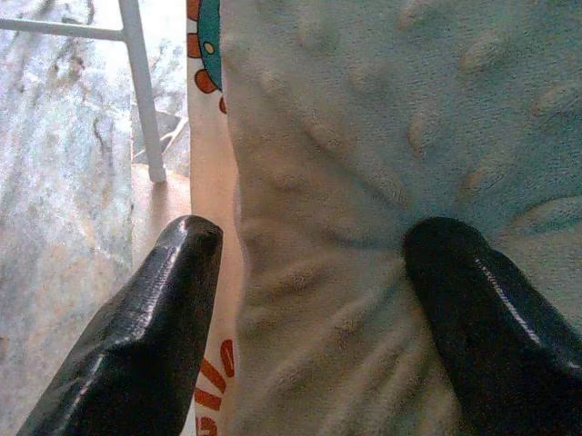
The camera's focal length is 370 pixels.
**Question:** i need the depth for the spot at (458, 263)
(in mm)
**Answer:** The camera is 82 millimeters from the spot at (458, 263).

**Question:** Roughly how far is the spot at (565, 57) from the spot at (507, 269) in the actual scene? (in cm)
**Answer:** Looks like 4.7 centimeters.

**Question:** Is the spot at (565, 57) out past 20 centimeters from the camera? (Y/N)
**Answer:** N

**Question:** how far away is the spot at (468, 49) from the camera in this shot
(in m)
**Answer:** Close to 0.082 meters.

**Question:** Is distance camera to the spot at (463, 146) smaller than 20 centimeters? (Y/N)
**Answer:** Y

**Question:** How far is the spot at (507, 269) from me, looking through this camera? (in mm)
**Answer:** The depth is 75 millimeters.

